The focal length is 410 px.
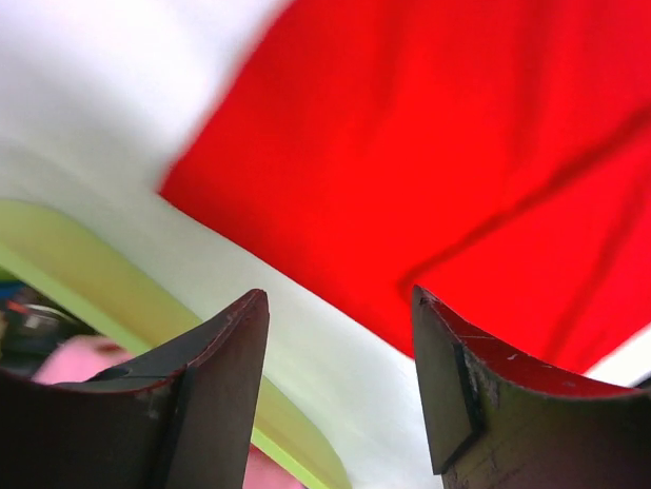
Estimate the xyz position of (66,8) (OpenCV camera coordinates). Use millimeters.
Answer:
(-118, -107, 189)

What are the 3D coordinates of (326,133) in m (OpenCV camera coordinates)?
(0.000, -0.060, 0.221)

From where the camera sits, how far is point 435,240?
0.253m

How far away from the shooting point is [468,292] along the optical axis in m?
0.271

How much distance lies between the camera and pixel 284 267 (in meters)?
0.254

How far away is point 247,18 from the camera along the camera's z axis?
195 millimetres

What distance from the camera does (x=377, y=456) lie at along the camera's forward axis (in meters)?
0.336

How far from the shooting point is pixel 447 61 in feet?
0.686

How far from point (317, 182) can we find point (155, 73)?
98 millimetres

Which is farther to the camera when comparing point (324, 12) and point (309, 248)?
point (309, 248)

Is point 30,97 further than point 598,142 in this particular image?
No

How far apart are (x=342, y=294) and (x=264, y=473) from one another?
4.47 inches

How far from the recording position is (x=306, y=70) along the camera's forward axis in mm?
207

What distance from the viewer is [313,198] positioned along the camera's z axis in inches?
9.30

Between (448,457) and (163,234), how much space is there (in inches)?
7.77

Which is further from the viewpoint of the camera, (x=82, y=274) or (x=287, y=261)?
(x=287, y=261)

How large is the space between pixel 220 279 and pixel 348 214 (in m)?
0.088
